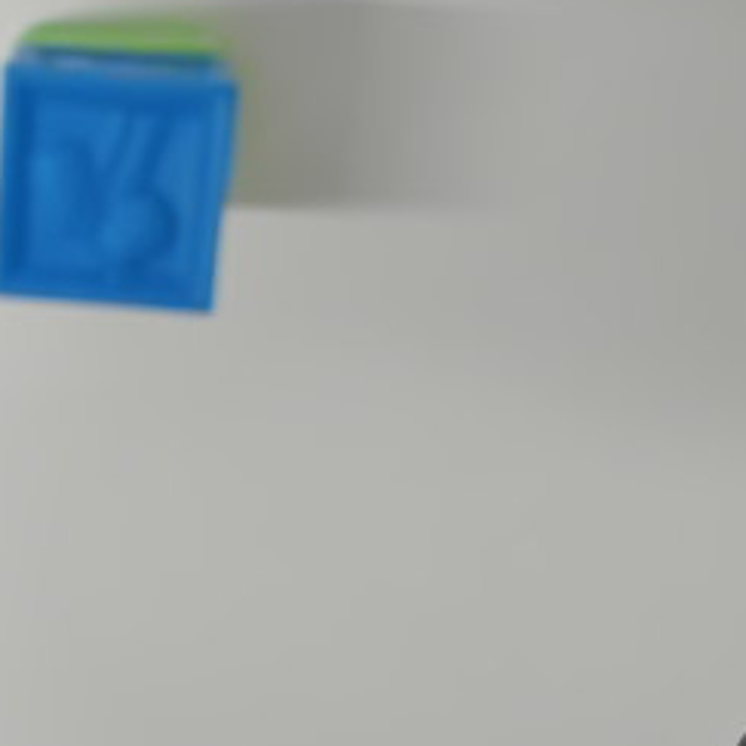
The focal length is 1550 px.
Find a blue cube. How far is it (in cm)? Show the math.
Location: (115, 164)
Endpoints: (107, 303), (122, 55)
Size in pixels = √((122 − 107)² + (303 − 55)²) = 248 px
Physical size ≈ 5.8 cm
Distance from the camera = focal length × physical size ÷ size in pixels = 1550 × 5.8 ÷ 248 = 36.2 cm
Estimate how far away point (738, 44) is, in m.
0.446
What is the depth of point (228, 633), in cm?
49.8
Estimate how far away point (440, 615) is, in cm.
49.6
